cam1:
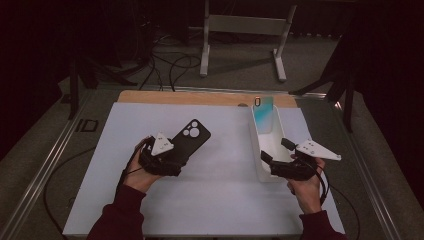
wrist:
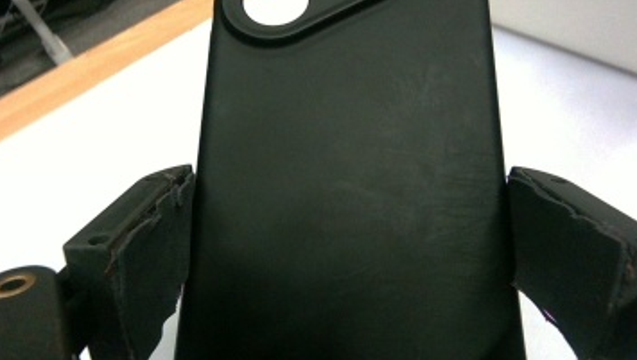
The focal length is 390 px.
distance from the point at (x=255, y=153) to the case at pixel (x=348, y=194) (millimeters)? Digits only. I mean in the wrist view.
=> 23
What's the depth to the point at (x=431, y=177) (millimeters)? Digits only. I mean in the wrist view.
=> 85
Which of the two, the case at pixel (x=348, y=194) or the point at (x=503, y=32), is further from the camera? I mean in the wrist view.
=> point at (x=503, y=32)
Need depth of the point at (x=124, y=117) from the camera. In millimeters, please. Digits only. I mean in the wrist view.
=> 302
